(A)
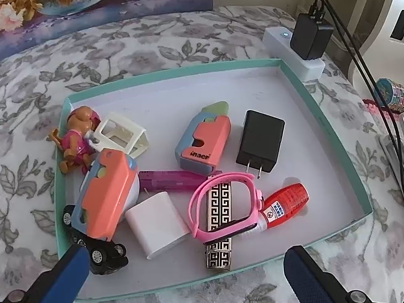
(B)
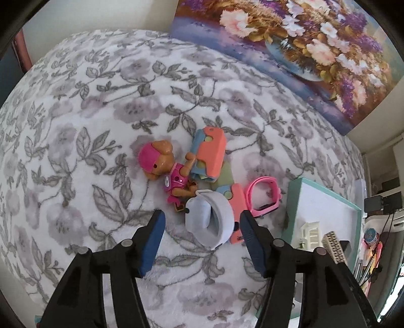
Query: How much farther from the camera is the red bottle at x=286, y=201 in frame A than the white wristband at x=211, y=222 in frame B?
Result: 4 centimetres
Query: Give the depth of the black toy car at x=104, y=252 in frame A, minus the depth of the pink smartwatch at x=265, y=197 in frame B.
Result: -4 centimetres
